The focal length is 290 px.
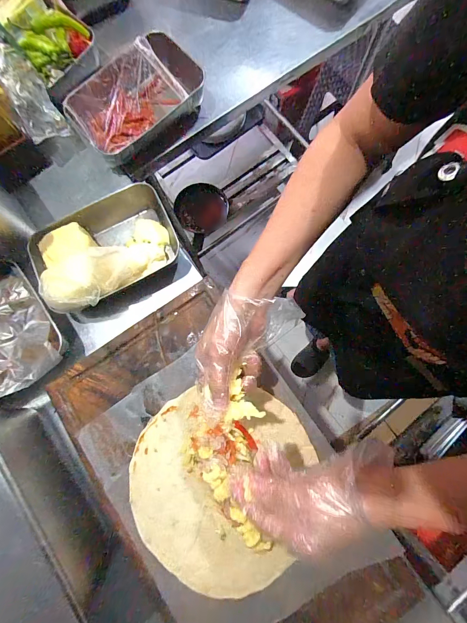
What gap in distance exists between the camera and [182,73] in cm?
54.1

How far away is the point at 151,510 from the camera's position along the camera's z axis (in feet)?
1.290

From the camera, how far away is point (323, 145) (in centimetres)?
30.1

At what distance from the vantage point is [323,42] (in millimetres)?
558

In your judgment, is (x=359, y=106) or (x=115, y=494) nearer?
(x=359, y=106)

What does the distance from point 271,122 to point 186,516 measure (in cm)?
134.2

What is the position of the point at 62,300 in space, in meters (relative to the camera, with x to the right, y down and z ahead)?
(-0.244, -0.016, 0.411)

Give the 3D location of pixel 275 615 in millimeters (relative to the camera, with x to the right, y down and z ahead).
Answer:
(53, 387, 367)

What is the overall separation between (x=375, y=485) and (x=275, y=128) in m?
1.397

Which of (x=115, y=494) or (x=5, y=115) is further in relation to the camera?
(x=5, y=115)

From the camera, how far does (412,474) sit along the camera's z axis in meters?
0.265

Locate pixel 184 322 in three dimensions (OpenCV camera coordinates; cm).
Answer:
(-7.5, 1.7, 43.8)

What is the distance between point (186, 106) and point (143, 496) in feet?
2.026

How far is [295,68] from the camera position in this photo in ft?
1.786

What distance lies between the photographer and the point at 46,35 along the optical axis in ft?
1.680

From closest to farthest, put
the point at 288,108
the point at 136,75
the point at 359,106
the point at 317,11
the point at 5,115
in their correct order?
the point at 359,106
the point at 5,115
the point at 136,75
the point at 317,11
the point at 288,108

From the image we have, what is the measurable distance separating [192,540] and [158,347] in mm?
262

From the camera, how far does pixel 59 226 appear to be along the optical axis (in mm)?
473

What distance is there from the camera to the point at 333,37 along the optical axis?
0.561m

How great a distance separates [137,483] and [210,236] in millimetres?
934

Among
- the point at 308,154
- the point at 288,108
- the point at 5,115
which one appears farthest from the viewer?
the point at 288,108

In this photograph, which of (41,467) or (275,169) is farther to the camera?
(275,169)

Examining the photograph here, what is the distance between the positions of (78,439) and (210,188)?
989mm
